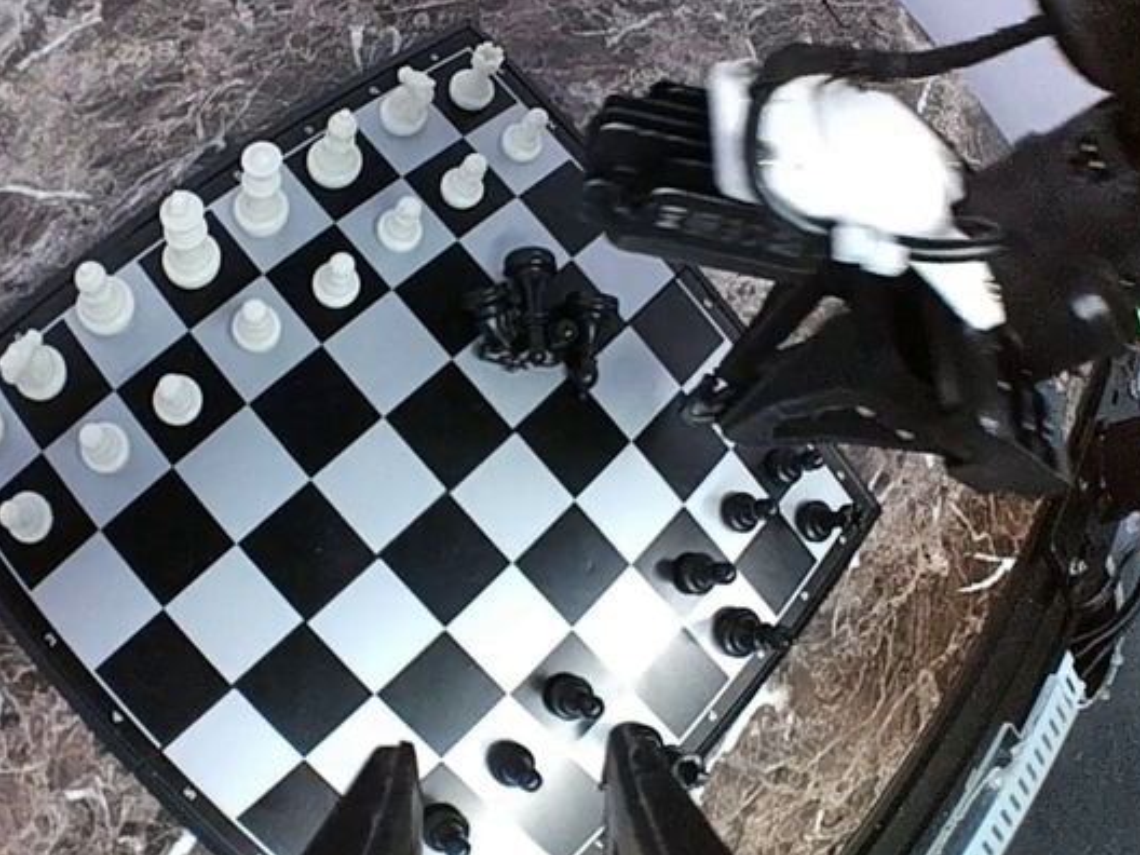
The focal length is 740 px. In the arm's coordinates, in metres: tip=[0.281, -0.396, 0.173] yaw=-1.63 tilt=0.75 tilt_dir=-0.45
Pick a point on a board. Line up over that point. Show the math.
Board: pixel (396, 530)
Spot straight below the gripper: (362, 663)
Error right in the picture ≈ 0.011 m
Error up in the picture ≈ 0.043 m
Picture right, in the arm's axes = (cos(yaw), sin(yaw)) = (cos(-1.63), sin(-1.63)) = (-0.059, -0.998)
Picture up, in the arm's axes = (-sin(yaw), cos(yaw)) = (0.998, -0.059)
Move = error right * picture right + error up * picture up = 0.011 * (-0.059, -0.998) + 0.043 * (0.998, -0.059) = (0.042, -0.014) m
New position = tip + move = (0.281, -0.396) + (0.042, -0.014) = (0.323, -0.410) m
Distance to move = sqrt(0.042^2 + (-0.014)^2) = 0.044 m
Already lined up (within 0.02 m)? 0.044 >= 0.02, so no
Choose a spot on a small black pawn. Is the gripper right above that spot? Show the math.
Small black pawn: pixel (698, 573)
Spot straight below the gripper: (362, 663)
Error right in the picture ≈ 0.119 m
Error up in the picture ≈ 0.026 m
Picture right, in the arm's axes = (cos(yaw), sin(yaw)) = (cos(-1.63), sin(-1.63)) = (-0.059, -0.998)
Picture up, in the arm's axes = (-sin(yaw), cos(yaw)) = (0.998, -0.059)
Move = error right * picture right + error up * picture up = 0.119 * (-0.059, -0.998) + 0.026 * (0.998, -0.059) = (0.019, -0.120) m
New position = tip + move = (0.281, -0.396) + (0.019, -0.120) = (0.300, -0.516) m
Distance to move = sqrt(0.019^2 + (-0.120)^2) = 0.121 m
Lined up (within 0.02 m)? 0.121 >= 0.02, so no
